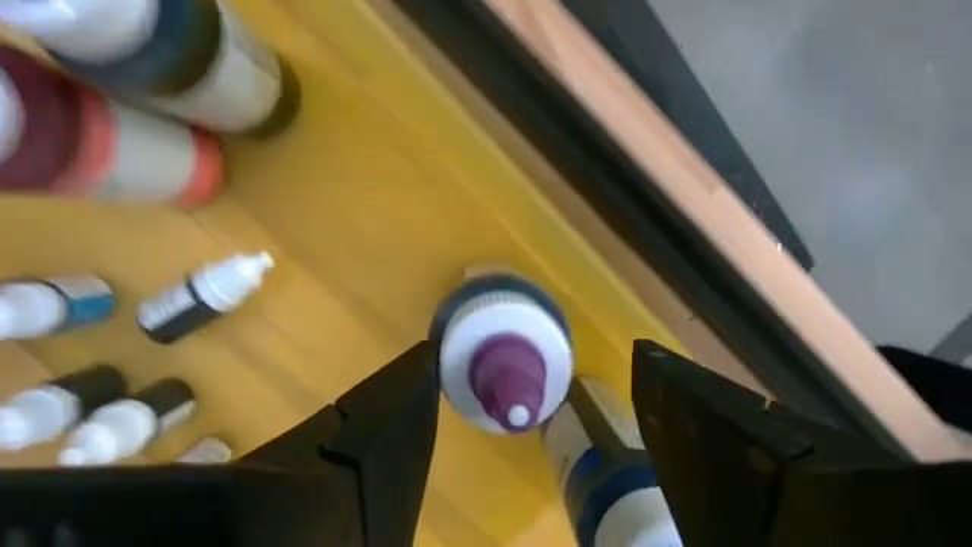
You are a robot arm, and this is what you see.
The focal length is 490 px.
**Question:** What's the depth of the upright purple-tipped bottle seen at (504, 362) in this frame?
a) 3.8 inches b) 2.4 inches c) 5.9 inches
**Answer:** a) 3.8 inches

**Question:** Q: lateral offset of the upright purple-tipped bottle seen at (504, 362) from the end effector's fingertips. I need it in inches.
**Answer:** Left 0.3 inches.

